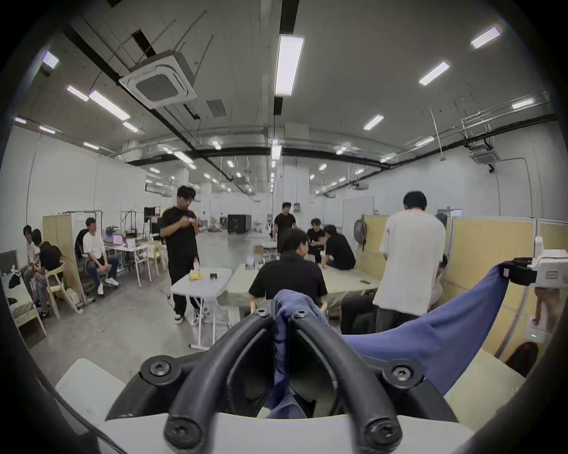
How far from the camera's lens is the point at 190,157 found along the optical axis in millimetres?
5105

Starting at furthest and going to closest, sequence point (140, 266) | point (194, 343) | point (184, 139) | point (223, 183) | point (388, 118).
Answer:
point (223, 183), point (388, 118), point (184, 139), point (140, 266), point (194, 343)

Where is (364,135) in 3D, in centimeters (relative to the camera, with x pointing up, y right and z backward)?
(427.9, 368.8, -644.6)

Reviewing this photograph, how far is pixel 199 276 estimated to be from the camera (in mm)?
1372

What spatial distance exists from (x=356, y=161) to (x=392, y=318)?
6375 millimetres

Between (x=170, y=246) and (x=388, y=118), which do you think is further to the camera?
(x=388, y=118)

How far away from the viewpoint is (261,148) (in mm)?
5496

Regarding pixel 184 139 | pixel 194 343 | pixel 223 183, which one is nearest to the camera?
pixel 194 343

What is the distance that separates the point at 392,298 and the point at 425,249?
0.356 meters

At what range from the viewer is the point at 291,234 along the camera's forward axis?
1.177m

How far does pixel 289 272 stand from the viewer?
3.644 feet

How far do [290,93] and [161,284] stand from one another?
4125 millimetres

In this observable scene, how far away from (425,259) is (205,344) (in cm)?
200.6

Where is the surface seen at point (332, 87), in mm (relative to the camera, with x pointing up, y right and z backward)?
(4191, 1425, -3747)

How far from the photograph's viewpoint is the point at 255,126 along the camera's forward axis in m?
5.996

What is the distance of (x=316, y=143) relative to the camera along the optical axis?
6.095 m

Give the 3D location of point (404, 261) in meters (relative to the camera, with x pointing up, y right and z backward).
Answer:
(-0.204, 0.726, -0.837)

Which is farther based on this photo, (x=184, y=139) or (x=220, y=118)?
(x=220, y=118)

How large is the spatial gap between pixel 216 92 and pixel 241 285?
5.592 metres

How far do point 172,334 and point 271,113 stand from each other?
6902mm

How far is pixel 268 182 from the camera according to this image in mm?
7452

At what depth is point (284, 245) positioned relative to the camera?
3.857ft

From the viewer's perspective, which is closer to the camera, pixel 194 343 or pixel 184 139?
pixel 194 343
